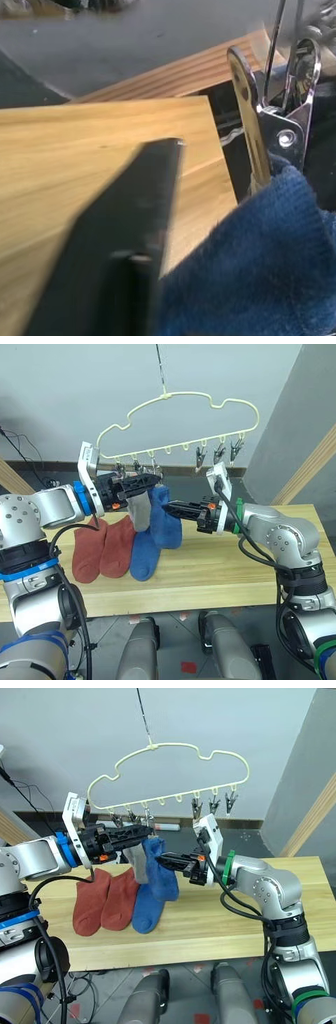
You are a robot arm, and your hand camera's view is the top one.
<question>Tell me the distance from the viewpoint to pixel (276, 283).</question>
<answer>roughly 9.4 cm</answer>
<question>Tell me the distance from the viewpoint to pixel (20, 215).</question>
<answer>roughly 28.3 cm</answer>
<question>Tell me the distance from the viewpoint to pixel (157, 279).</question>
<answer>roughly 6.6 cm</answer>
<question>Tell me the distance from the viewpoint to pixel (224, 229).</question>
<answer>roughly 10.3 cm</answer>
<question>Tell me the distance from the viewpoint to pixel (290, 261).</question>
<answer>roughly 9.3 cm</answer>
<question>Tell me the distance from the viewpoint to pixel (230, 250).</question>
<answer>roughly 9.9 cm</answer>
